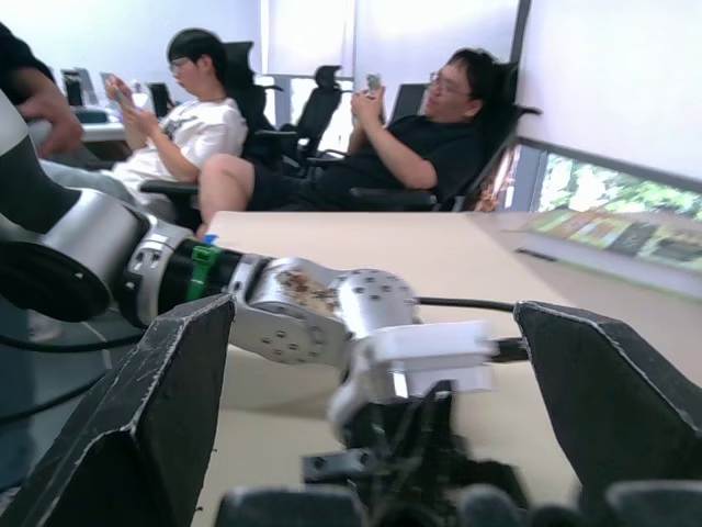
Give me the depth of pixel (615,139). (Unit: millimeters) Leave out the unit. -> 1028
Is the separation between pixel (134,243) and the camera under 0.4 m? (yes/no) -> yes
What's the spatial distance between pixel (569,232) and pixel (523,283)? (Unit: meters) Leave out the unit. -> 0.121
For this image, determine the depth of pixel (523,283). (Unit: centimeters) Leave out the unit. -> 47.4
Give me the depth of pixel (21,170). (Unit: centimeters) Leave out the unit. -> 22.4
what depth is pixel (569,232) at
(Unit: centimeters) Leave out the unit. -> 53.7
